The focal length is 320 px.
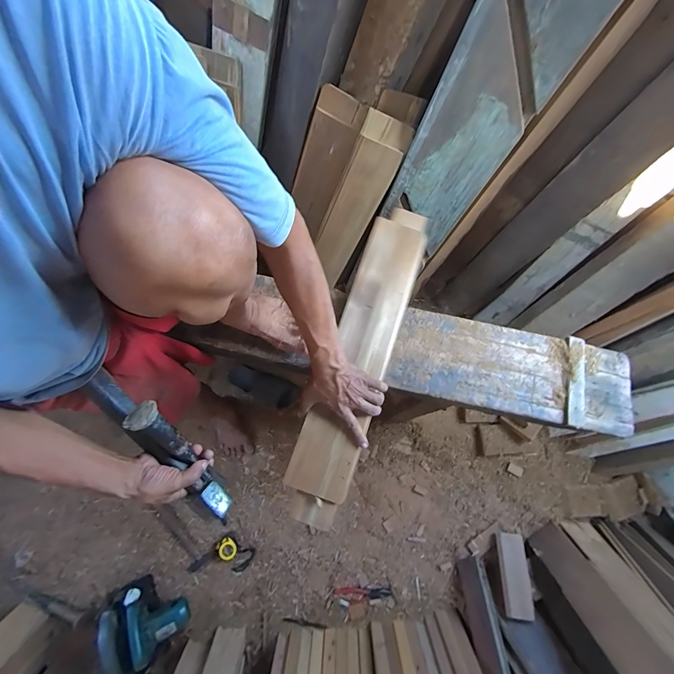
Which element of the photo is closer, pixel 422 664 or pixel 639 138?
pixel 639 138

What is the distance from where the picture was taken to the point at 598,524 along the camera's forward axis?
110.2 cm

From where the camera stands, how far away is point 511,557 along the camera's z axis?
1036mm

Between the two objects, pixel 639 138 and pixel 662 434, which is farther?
pixel 662 434

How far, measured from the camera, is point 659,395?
911 millimetres

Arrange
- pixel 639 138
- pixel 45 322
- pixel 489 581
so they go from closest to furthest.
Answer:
pixel 45 322
pixel 639 138
pixel 489 581

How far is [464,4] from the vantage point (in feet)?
2.006

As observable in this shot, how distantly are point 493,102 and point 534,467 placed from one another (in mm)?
1118

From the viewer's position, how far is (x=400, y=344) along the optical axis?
69.2 centimetres

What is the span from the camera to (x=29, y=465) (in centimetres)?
41.3

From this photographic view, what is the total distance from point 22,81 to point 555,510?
1480 mm

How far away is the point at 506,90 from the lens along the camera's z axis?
0.600 metres

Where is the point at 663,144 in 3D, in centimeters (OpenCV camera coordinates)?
(59.6, -35.2, 59.2)

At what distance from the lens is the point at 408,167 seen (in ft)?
2.518

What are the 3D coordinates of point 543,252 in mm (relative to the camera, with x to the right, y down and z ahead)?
(569, -233, 894)

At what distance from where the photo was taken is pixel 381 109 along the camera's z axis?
27.72 inches

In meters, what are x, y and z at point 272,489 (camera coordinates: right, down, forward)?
(-0.231, 0.545, 1.161)

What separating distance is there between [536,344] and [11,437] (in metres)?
0.909

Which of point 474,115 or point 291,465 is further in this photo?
point 474,115

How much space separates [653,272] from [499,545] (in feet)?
2.990

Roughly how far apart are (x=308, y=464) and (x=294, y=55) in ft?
2.743

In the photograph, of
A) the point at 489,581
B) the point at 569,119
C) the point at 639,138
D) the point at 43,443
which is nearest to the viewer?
the point at 43,443

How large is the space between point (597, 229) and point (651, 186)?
12.5cm
